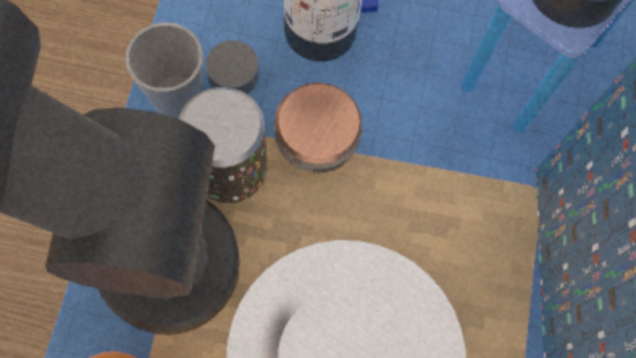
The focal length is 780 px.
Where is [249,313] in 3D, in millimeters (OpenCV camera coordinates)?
(-63, 123, 703)

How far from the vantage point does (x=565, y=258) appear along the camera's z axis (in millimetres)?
674

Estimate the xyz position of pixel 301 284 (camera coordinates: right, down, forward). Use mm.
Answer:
(-16, 98, 717)

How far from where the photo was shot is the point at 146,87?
697 millimetres

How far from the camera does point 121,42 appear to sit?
1514 mm

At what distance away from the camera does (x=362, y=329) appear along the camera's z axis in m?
0.712

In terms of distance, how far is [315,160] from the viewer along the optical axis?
2.408 ft

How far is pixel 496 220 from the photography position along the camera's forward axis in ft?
2.482

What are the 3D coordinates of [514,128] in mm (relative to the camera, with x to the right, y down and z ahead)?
(198, -51, 791)

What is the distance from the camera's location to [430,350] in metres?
0.702

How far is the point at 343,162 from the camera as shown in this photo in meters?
0.753

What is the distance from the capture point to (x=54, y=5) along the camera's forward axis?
153.5 cm
